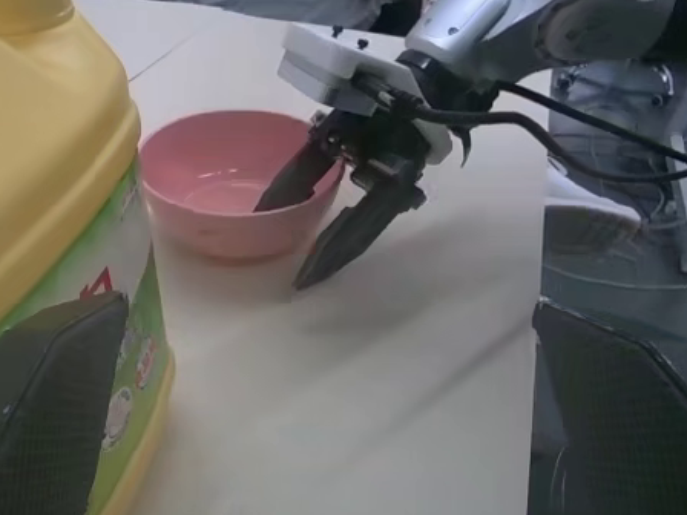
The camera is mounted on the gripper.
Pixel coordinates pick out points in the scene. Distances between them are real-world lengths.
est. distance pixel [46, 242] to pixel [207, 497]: 16.5 cm
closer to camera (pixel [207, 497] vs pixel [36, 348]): Pixel [36, 348]
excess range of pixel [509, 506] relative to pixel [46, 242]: 13.7 cm
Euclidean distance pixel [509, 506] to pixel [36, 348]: 26.0 cm
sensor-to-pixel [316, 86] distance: 31.6 cm
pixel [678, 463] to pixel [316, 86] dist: 27.5 cm
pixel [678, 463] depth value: 7.0 cm
